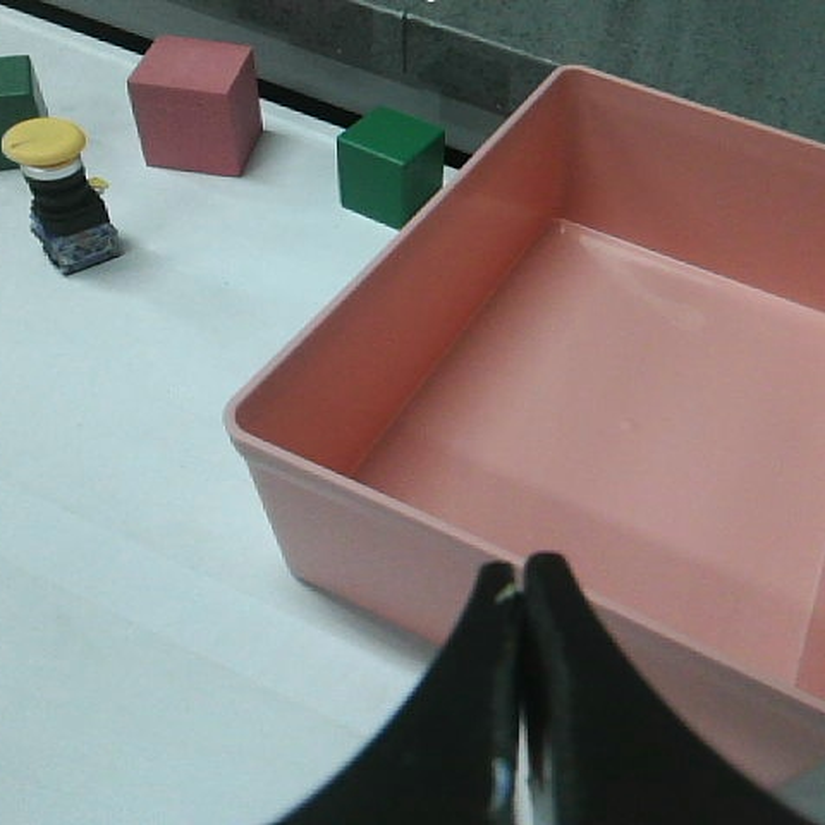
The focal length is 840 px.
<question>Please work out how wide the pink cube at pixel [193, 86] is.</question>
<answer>about 8.1 cm</answer>
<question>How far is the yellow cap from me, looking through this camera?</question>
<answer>about 42.5 cm</answer>
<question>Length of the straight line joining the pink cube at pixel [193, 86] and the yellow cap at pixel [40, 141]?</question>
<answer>about 10.8 cm</answer>
